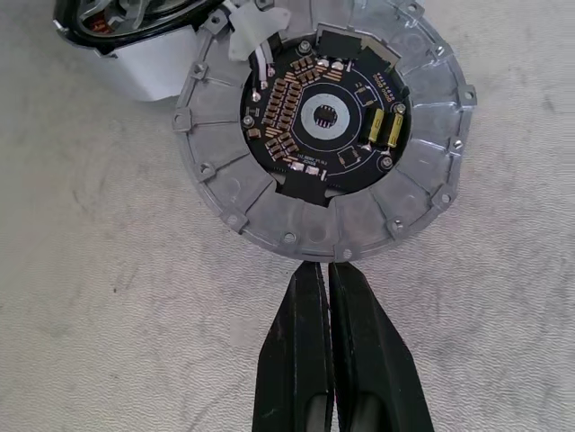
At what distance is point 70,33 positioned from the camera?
5.49 inches

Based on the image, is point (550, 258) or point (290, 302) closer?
point (290, 302)

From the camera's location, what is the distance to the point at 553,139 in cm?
14.6

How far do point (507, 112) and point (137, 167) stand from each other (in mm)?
164

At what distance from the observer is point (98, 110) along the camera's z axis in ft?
0.569

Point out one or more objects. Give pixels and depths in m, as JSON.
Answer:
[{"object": "lid", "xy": [322, 125], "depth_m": 0.116}]

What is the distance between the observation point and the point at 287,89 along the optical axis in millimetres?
117

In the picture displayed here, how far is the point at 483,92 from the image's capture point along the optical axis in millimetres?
155

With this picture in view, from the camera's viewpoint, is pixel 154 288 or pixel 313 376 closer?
pixel 313 376

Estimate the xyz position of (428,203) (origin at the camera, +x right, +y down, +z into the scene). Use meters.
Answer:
(0.042, -0.003, 0.101)

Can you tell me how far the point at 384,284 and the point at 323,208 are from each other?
5.5 cm

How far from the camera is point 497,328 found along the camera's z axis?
0.129 meters

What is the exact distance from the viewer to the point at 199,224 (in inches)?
5.89

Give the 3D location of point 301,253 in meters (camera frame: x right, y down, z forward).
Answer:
(0.005, 0.010, 0.096)

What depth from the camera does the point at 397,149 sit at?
4.29 inches

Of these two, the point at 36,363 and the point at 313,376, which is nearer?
the point at 313,376

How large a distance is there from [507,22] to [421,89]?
10.3cm
